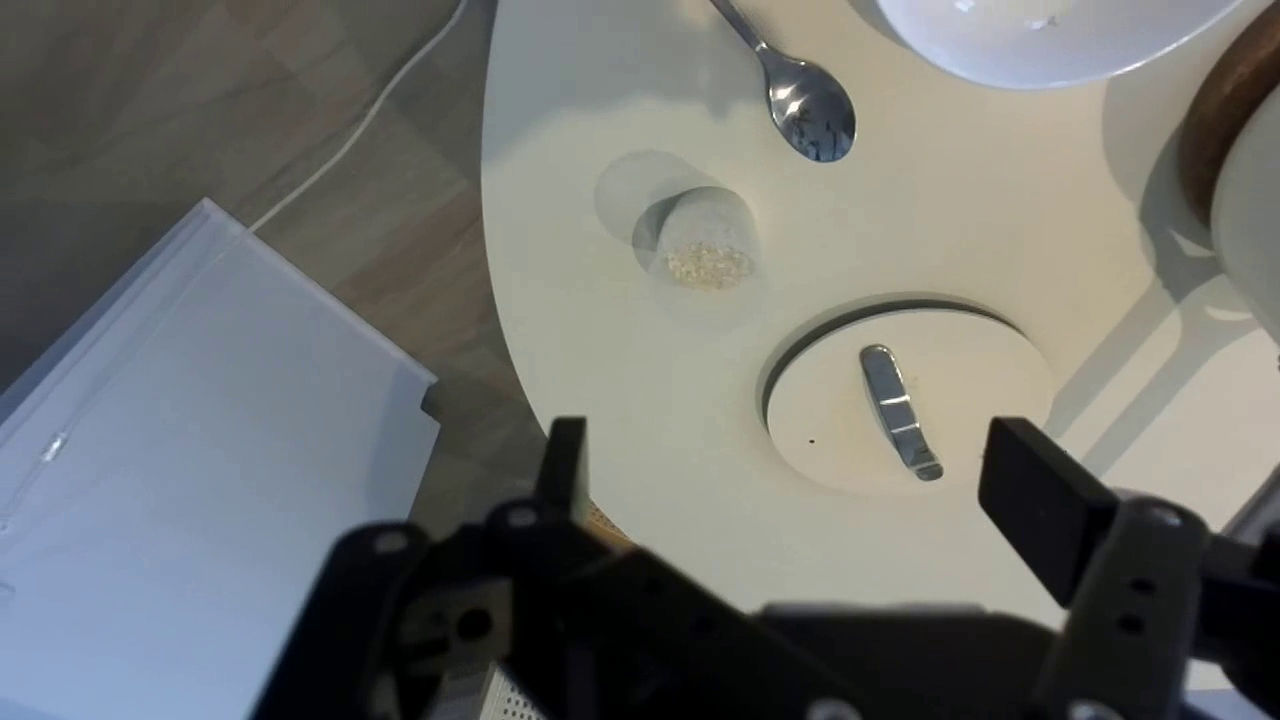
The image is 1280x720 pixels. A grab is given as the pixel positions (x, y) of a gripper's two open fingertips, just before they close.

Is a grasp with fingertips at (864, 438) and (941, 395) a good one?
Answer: Yes

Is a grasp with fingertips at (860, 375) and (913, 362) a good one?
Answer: No

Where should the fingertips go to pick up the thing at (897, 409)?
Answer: [[871, 425], [930, 407]]

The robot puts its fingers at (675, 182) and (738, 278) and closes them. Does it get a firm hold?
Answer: Yes

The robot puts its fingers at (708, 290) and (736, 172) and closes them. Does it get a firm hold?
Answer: Yes

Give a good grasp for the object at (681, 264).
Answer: [[671, 185], [769, 249]]

